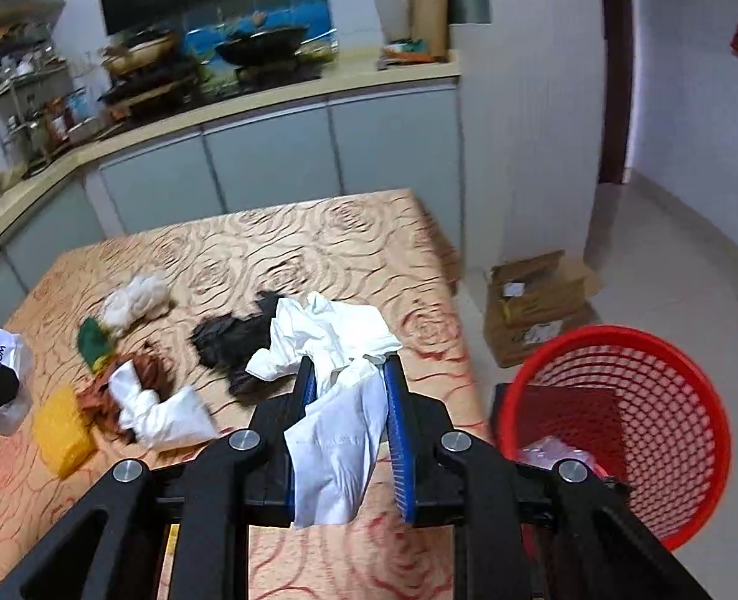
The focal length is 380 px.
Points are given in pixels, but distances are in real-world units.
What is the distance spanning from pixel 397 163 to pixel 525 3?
1.987 feet

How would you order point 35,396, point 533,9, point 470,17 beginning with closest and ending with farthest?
point 35,396 < point 533,9 < point 470,17

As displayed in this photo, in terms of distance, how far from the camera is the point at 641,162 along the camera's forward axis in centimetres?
176.3

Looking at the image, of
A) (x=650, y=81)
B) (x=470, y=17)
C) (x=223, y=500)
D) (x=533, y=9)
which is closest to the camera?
(x=223, y=500)

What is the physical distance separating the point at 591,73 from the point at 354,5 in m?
0.98

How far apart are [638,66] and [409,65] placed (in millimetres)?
1615

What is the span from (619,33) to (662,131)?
585mm

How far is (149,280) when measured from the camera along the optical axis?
0.36m

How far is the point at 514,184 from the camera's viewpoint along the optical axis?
896mm

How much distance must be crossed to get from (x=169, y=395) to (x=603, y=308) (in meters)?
1.36

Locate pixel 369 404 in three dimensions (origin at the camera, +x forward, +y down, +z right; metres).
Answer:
(0.101, 0.028, 0.000)

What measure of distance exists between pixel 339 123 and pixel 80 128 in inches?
38.70

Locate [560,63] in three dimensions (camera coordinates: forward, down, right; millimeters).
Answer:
(695, -546, 461)

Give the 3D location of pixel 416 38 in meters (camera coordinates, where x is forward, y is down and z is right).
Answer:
(1.008, -0.825, 0.161)

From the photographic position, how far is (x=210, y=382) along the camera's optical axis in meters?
0.30

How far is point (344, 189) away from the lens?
1.11 m

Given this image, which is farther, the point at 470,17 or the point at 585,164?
the point at 585,164

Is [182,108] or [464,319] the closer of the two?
[182,108]

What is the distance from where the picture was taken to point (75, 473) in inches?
9.04

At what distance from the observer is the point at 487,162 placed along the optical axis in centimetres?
95.5

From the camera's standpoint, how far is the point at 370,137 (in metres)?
1.02

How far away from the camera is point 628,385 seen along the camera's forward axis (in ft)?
1.01

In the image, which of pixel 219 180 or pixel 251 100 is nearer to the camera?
pixel 251 100
